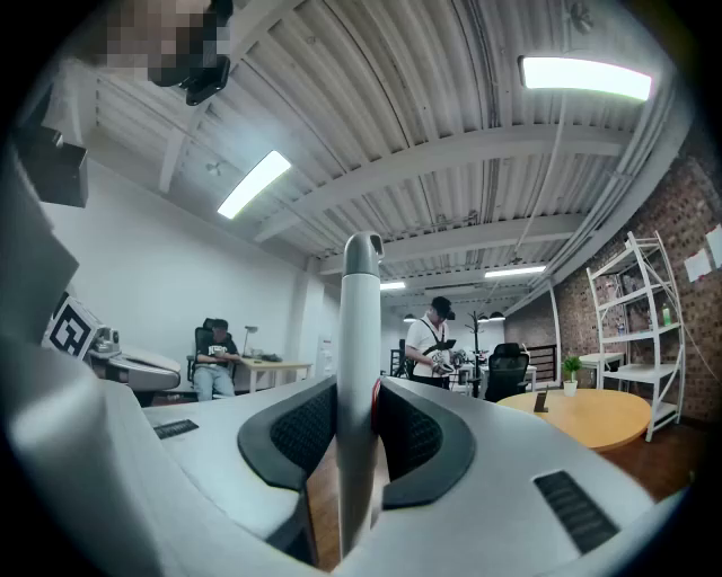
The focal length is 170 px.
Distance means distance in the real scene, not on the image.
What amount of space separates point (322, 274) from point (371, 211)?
10.842 feet

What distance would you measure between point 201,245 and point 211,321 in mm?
1842

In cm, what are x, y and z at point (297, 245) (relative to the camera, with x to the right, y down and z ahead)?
(-195.0, -125.9, 545.3)

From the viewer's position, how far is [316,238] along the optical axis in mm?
5037

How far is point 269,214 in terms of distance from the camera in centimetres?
400.1

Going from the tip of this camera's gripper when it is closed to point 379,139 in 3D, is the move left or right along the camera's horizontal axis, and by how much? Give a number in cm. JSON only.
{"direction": "right", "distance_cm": 37.9}

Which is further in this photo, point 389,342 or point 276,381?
point 389,342

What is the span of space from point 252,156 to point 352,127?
6.224ft

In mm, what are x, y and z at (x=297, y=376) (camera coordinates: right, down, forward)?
(-1888, 3035, 4945)

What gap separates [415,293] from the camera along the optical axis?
898.5cm

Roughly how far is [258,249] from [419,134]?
473.2 centimetres

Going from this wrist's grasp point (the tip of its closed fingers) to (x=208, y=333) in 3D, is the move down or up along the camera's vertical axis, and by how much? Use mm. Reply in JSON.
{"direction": "down", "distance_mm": 975}

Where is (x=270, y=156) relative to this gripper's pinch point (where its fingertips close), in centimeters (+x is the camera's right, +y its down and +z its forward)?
(-103.4, -159.8, 156.1)

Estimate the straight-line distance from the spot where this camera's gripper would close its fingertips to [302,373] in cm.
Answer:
610.9

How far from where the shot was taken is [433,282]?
6.967m

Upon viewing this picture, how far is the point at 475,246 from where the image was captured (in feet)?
12.354

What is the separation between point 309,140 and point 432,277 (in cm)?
659.7

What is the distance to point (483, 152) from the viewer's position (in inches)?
67.60

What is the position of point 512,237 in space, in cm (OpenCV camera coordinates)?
(381.1, -111.3, 322.4)

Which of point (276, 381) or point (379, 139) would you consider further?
point (276, 381)

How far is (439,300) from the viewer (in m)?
2.193

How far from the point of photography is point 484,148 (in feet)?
5.432

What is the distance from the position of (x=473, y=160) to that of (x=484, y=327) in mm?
8715

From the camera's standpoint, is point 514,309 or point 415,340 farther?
point 514,309

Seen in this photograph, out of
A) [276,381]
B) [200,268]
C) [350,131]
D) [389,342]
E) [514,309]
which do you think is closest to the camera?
[350,131]

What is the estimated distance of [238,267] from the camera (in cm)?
402.4

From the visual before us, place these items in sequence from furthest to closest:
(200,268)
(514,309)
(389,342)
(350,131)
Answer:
(389,342) > (514,309) > (200,268) > (350,131)
